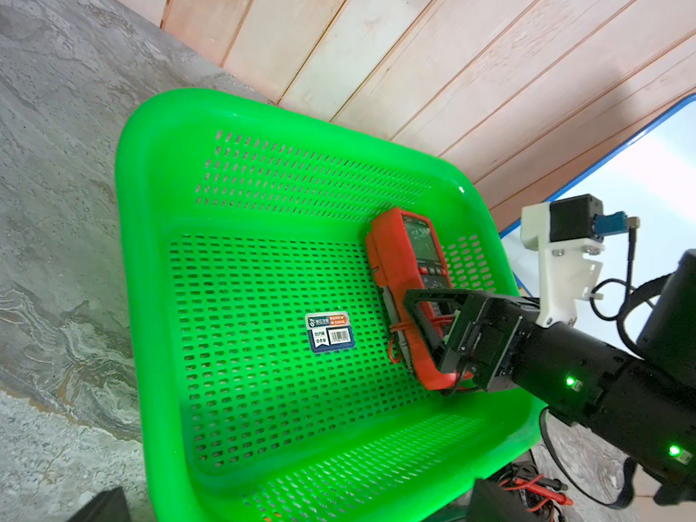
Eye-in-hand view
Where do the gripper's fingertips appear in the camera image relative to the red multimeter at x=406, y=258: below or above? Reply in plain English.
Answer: The gripper's fingertips appear below the red multimeter at x=406, y=258 in the camera image.
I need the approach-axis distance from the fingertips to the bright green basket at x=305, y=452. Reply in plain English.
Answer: Estimated 14.3 cm.
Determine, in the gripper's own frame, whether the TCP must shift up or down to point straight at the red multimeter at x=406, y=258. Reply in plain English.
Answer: It's down.
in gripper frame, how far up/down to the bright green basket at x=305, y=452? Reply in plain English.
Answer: Shift 14.8 cm down.
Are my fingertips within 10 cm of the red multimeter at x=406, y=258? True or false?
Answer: False
